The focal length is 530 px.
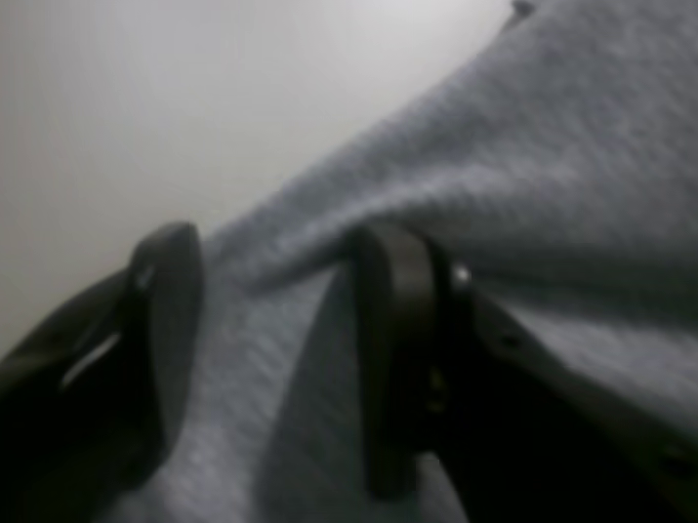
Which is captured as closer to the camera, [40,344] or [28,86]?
[40,344]

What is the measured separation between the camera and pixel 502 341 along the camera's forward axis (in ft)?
0.265

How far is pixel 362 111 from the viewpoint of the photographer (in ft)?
0.370

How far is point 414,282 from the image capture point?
0.281ft

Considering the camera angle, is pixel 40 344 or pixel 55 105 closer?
pixel 40 344

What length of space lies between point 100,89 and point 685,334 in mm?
131

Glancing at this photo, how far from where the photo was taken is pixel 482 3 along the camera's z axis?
4.86 inches

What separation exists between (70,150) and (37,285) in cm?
2.7

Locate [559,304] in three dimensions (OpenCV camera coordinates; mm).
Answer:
(43, 9, 114)

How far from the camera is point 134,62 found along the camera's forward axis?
10.6cm

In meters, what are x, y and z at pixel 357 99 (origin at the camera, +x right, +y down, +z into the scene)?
(0.001, -0.034, 0.113)

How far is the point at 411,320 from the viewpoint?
0.084m

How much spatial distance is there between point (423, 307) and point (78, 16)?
0.091 metres

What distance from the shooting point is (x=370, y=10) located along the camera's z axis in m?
0.118

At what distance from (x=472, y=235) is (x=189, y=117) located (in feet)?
0.203

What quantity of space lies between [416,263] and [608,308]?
0.052 metres

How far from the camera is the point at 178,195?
10.4 cm

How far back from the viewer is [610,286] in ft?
0.380

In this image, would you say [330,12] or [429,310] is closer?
[429,310]

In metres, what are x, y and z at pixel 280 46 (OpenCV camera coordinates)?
(-0.015, -0.045, 0.113)
